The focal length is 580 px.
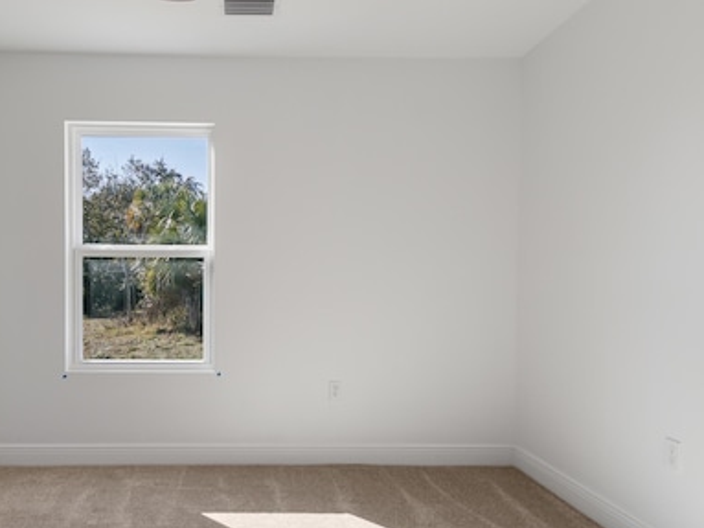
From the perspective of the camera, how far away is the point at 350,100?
3526mm

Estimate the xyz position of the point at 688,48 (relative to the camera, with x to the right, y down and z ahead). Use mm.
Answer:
(1228, -797, 2419)

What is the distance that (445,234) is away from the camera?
3613mm

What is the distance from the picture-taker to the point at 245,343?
133 inches

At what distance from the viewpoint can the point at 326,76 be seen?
3.50 m

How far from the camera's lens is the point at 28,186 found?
10.3 ft

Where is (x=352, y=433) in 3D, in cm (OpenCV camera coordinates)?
(-1, 102, 348)

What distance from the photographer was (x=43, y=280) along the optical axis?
3.15m

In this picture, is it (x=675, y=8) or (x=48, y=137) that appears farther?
(x=48, y=137)

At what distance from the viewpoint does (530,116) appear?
3.61 meters

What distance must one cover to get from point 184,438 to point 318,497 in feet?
3.02

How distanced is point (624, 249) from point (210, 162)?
2.20 metres

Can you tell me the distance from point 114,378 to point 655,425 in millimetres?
2692

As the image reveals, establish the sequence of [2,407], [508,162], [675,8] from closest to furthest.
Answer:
[675,8] → [2,407] → [508,162]

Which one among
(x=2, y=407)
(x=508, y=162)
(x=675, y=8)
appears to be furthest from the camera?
(x=508, y=162)

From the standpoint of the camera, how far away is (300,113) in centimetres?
346

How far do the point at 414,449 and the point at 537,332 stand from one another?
989mm

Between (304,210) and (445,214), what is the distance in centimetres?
85

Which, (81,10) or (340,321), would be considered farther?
(340,321)

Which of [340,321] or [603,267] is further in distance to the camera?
[340,321]

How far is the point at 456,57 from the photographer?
3.63 meters

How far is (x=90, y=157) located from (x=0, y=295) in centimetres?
98

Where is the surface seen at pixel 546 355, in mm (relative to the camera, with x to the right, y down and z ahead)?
(1041, 508, 3351)
